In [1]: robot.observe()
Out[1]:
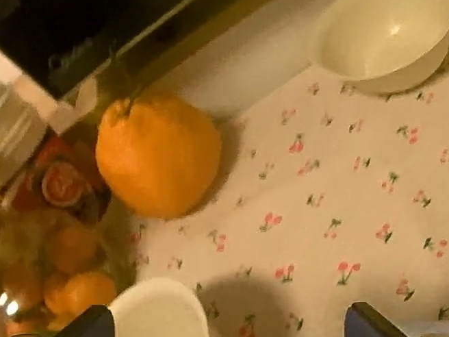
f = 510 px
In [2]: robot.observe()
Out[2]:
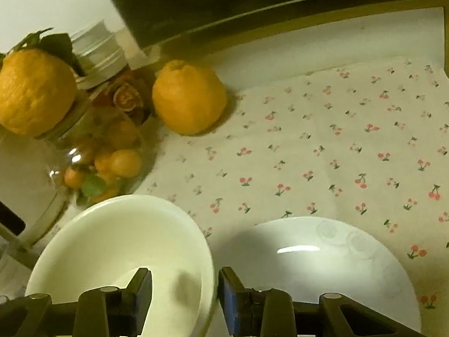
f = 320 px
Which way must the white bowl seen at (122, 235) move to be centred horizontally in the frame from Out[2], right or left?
right
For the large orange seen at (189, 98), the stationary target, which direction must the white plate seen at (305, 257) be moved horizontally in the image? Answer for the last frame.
left
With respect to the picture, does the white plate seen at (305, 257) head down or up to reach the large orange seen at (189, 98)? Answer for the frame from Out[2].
up
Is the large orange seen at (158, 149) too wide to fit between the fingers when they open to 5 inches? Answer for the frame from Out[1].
no
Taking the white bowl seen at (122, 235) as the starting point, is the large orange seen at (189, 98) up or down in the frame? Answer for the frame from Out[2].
up
